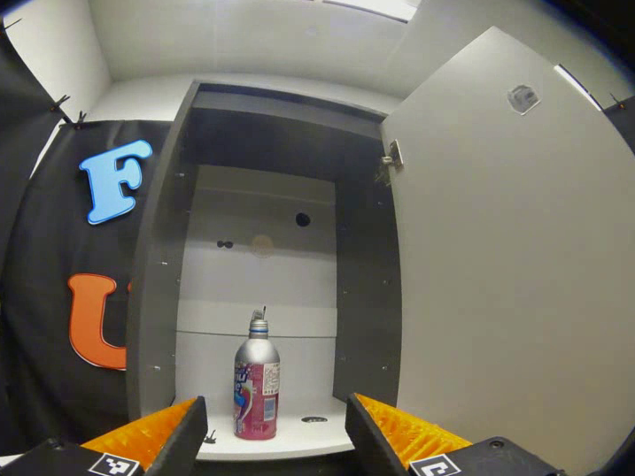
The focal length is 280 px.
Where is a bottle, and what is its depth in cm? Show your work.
Location: (257, 385)
Opposite edges: (233, 373), (279, 374)
Size in pixels = √((279 - 233)² + (374 - 373)²) = 46 px
True size ≈ 5.6 cm
Depth = focal length × true size / size in pixels = 280 × 5.6 / 46 = 34.1 cm
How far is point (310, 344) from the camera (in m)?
0.561
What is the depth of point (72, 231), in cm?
65.9
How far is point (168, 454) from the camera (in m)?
0.084
